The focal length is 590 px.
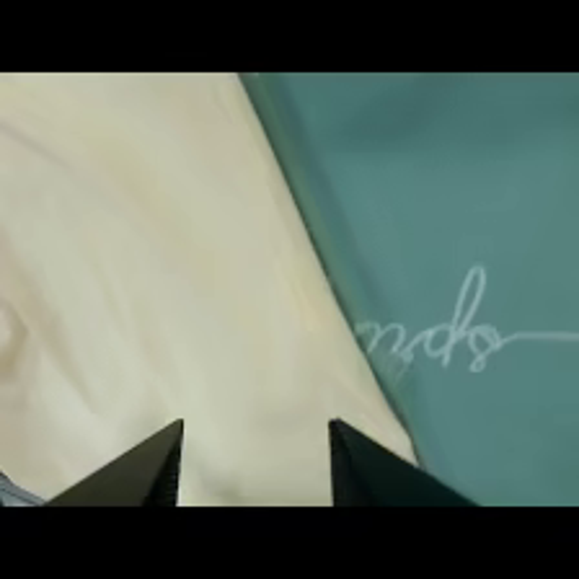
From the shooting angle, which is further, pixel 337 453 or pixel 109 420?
pixel 109 420

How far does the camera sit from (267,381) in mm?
315

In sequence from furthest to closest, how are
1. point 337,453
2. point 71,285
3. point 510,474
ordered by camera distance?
point 71,285 → point 510,474 → point 337,453

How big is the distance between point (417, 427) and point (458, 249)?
0.293 ft

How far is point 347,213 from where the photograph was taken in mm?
241

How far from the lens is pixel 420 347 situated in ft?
0.814

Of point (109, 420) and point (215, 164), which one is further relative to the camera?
point (109, 420)

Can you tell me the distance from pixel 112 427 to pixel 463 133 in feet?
1.084

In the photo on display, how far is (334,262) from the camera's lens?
0.255m

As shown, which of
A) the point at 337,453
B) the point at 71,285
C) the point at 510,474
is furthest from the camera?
the point at 71,285

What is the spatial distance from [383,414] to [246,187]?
0.122 meters

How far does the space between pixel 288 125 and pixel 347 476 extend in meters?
0.143

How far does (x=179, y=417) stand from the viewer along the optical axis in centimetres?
38.0

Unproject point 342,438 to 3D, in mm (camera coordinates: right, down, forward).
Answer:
(27, 35, 177)

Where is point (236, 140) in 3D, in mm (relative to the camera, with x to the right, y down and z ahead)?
(-6, -79, 258)

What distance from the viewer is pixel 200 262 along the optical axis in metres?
0.306

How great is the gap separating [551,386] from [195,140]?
182 millimetres

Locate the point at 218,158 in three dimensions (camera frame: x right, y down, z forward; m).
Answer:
(-0.015, -0.074, 0.269)

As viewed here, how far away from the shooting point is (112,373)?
0.407 m

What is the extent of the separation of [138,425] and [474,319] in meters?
0.261

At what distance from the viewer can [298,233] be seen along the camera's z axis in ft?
0.853

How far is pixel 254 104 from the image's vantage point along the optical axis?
0.803 ft

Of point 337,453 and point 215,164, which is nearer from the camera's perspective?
point 337,453
